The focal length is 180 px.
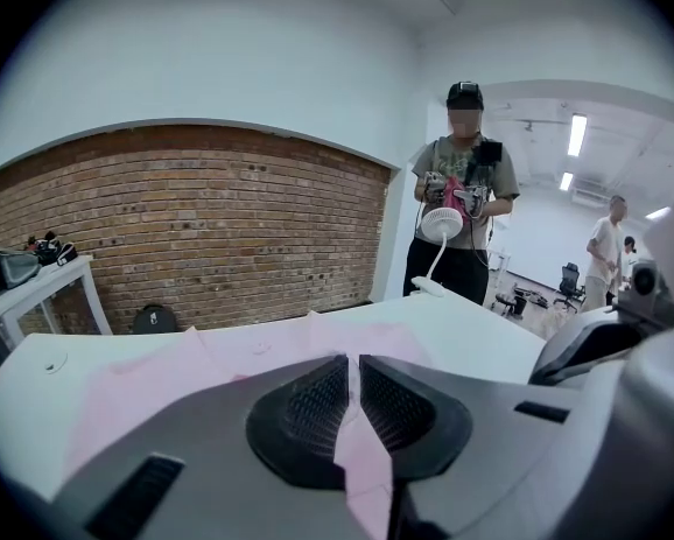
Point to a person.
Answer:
(463, 200)

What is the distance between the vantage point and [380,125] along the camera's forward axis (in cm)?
110.0

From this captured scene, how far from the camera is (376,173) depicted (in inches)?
54.23

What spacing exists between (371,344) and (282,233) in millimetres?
1073

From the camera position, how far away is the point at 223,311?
1.13m

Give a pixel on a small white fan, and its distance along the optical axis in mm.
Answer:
(441, 226), 533 mm

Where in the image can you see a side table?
[42, 287]

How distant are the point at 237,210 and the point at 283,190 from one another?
0.32 metres

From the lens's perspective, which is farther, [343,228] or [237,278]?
[343,228]

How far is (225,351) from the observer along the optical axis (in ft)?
0.74

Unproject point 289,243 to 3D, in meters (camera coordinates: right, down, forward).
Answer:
(-0.336, -0.190, 1.229)

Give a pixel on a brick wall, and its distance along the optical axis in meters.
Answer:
(189, 229), 0.877 meters

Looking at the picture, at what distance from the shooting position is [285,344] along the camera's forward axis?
0.848 ft

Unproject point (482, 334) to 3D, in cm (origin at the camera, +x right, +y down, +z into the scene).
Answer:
(33.2, 15.0, 31.7)

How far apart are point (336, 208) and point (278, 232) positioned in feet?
1.57

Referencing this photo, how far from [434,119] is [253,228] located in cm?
163.1

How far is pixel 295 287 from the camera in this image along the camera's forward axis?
1365mm

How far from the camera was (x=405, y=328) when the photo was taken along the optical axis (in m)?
0.32

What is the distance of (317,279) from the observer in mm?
1443

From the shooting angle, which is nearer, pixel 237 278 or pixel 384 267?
pixel 237 278

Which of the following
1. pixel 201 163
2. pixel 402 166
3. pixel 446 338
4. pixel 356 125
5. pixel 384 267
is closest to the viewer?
pixel 446 338
